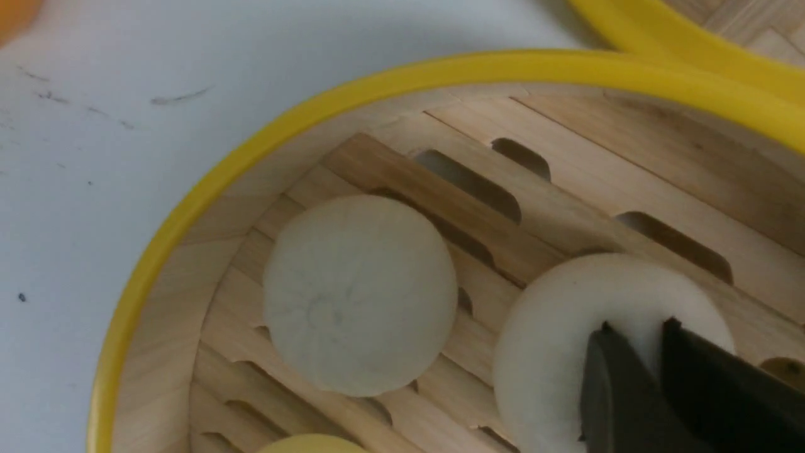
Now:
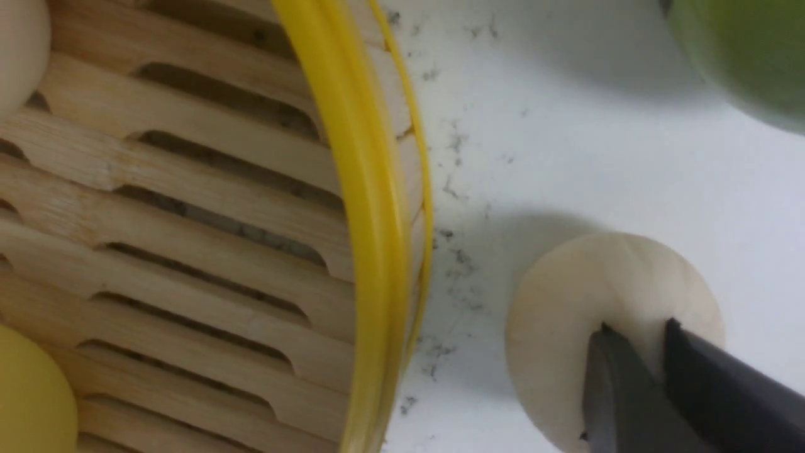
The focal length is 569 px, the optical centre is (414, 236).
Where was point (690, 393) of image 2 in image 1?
on the gripper
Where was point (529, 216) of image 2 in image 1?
out of view
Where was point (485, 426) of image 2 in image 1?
out of view
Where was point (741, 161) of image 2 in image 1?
out of view
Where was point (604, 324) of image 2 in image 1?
on the gripper
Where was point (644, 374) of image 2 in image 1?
on the gripper
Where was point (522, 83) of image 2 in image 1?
out of view
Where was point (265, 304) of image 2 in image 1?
out of view
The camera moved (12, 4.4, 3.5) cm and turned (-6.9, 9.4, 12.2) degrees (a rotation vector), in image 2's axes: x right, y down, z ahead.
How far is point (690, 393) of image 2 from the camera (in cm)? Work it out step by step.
Match in image 1: it moves with the camera, so can't triangulate
Depth: about 9.4 cm
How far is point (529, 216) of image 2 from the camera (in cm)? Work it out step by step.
Match in image 1: out of view, so can't triangulate
Depth: about 15.1 cm
